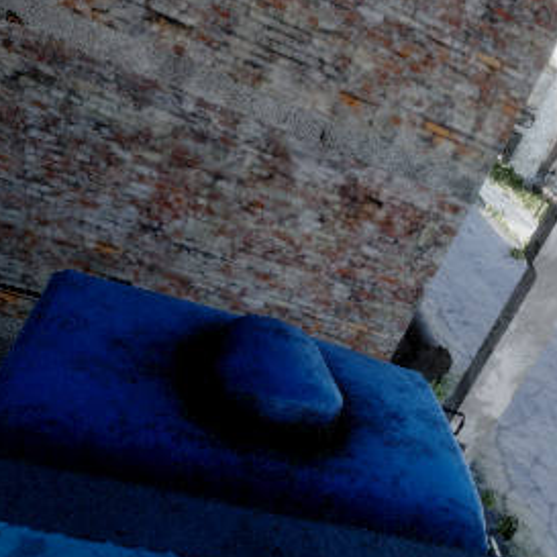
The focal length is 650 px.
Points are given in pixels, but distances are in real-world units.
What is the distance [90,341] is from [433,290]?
15146 mm

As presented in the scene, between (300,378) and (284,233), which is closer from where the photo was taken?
(300,378)

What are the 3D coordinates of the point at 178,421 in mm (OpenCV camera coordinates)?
(-498, 736, 3402)

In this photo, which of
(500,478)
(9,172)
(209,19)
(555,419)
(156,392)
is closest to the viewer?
(156,392)

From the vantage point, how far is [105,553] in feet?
8.54

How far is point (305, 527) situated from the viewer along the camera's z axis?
2.99 metres

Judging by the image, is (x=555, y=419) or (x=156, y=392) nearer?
(x=156, y=392)

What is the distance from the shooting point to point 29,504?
8.60ft

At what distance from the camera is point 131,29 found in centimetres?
666

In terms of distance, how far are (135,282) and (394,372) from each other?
4.06 meters

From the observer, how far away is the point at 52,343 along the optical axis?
357cm

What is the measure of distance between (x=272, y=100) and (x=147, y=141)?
54.5 inches

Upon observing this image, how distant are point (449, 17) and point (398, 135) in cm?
130

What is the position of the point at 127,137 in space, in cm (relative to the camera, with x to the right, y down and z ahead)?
(-154, -146, 712)

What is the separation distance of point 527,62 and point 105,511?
632 centimetres

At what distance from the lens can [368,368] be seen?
4634mm

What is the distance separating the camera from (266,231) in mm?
7654

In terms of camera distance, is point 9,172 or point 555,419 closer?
point 9,172

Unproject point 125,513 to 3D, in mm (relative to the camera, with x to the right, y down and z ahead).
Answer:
(-616, 966, 2734)

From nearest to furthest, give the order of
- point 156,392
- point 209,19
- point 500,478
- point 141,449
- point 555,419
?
point 141,449
point 156,392
point 209,19
point 500,478
point 555,419

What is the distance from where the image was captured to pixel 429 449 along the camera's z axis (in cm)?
393

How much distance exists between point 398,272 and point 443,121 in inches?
74.2

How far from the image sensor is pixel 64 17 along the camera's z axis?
660 cm
